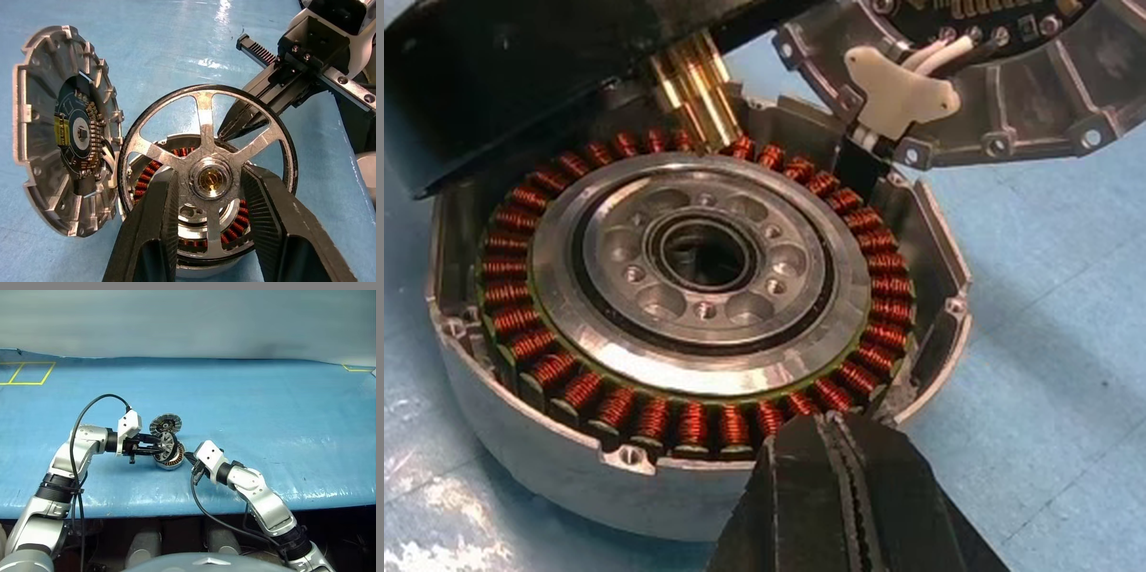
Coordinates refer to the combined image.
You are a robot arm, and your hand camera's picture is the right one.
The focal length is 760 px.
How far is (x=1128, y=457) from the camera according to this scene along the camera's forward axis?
162mm

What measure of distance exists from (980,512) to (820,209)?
68 millimetres

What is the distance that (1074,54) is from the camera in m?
0.13

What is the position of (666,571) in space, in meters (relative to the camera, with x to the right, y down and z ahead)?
(-0.018, 0.050, 0.128)

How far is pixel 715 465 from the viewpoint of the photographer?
100 mm

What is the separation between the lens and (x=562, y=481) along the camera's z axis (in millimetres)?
107

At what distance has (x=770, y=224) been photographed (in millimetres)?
135

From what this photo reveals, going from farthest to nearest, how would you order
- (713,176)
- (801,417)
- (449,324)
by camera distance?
(713,176)
(449,324)
(801,417)

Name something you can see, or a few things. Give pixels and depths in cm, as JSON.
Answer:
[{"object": "motor housing", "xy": [690, 306], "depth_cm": 12.0}]

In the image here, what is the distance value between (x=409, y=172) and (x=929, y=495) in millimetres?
91

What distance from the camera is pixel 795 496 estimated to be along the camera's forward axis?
0.241ft

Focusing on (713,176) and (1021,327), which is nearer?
(713,176)

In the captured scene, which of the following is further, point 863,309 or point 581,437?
point 863,309

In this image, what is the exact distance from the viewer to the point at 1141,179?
23.4cm

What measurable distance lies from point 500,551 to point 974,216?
0.15m

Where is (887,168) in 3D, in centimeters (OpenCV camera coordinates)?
(2.5, -2.4, 16.0)

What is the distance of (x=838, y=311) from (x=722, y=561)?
0.06 meters

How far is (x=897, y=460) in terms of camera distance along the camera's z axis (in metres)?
0.08
